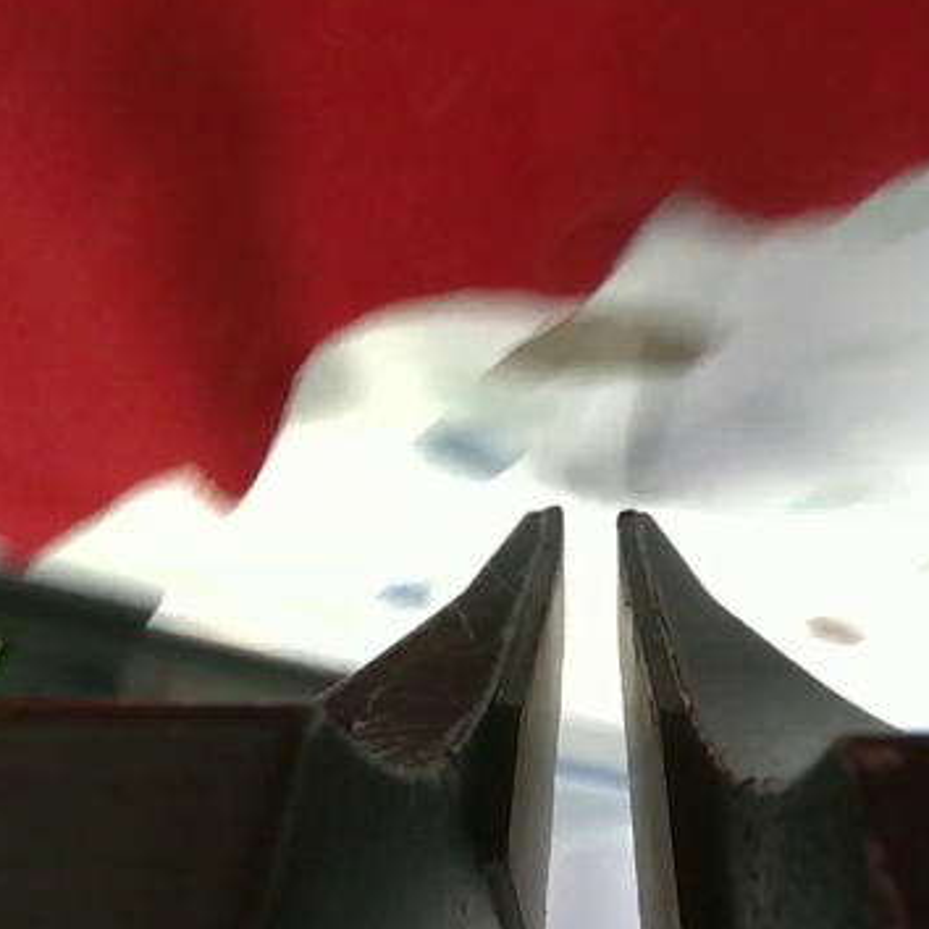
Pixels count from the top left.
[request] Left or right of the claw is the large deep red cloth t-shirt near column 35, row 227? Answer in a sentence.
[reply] To grasp the large deep red cloth t-shirt near column 35, row 227, the jaws have to slide left.
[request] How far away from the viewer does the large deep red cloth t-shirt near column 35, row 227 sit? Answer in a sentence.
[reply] The z-distance from the camera to the large deep red cloth t-shirt near column 35, row 227 is 12.0 cm.
